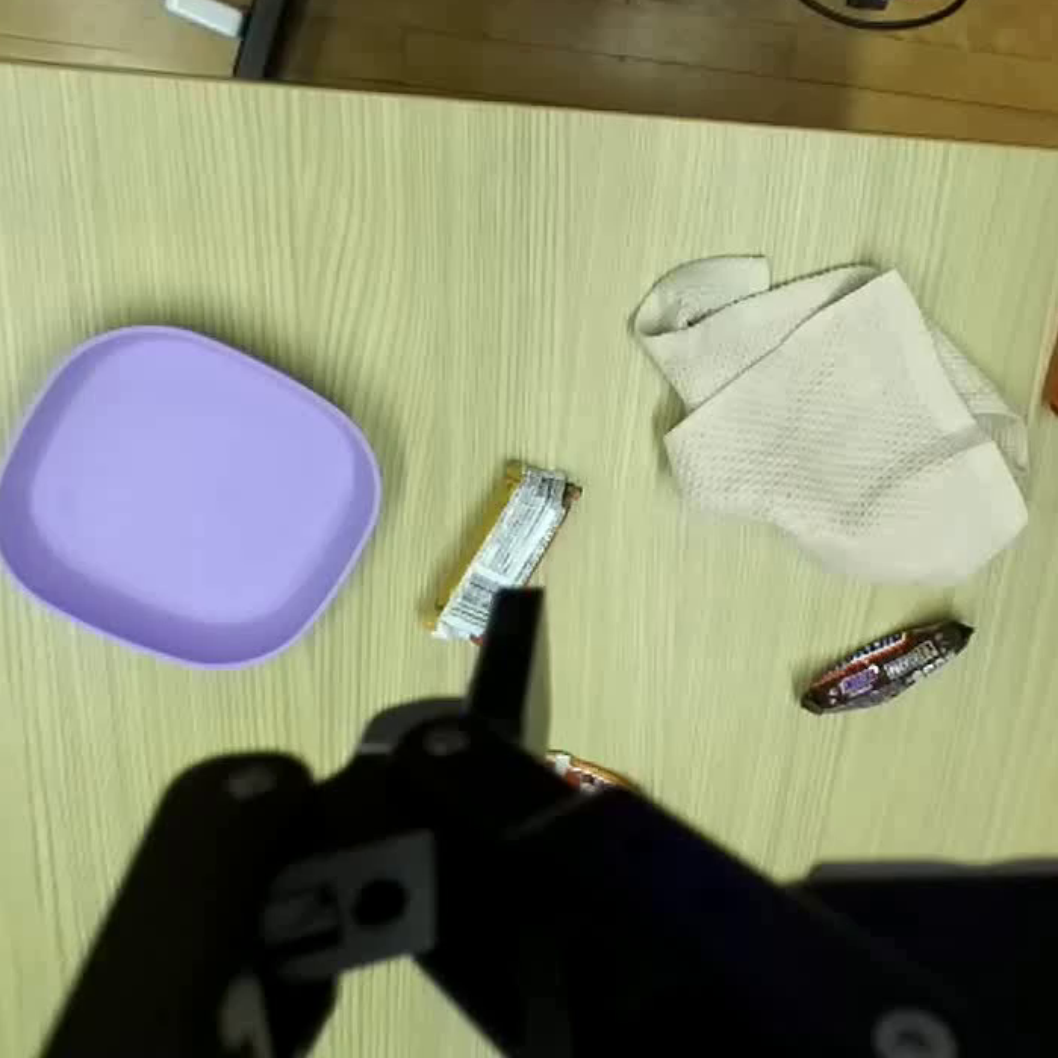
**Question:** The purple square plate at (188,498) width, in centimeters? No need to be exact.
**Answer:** 19

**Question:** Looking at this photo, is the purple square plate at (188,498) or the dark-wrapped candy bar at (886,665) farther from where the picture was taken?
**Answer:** dark-wrapped candy bar

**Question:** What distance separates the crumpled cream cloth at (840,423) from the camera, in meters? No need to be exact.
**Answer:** 0.68

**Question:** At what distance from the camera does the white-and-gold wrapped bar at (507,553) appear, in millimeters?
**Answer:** 656

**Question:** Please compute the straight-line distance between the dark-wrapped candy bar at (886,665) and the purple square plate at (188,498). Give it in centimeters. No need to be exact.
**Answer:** 46

